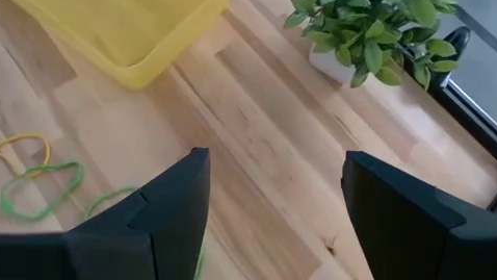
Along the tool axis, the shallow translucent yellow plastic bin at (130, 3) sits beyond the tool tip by 0.321 metres.
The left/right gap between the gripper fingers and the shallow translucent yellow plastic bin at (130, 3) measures 0.152 metres to the left.
